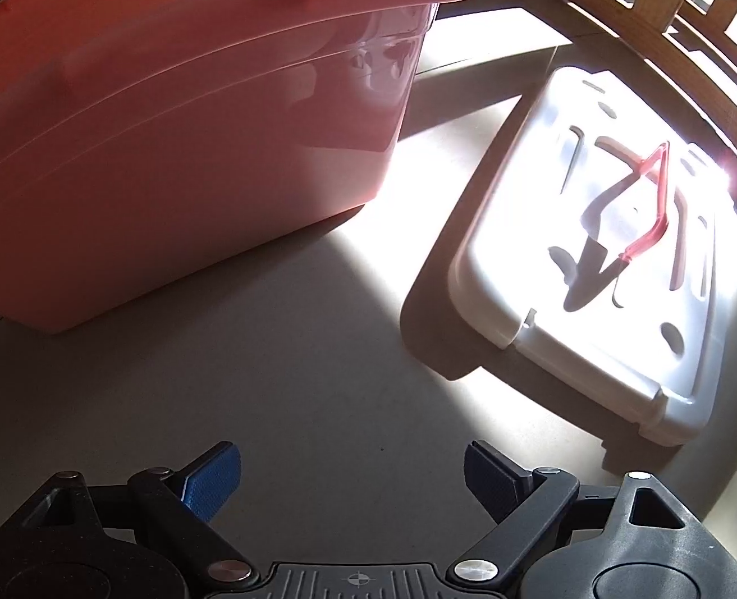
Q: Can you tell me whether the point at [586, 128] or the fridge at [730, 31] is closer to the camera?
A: I don't see any fridge in this image.
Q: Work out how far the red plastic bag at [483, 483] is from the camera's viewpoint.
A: I can't answer that: there isn't a red plastic bag in the photo.
Q: how far away is the pink bin at [149, 136] from the camera in this shot
A: 122 mm.
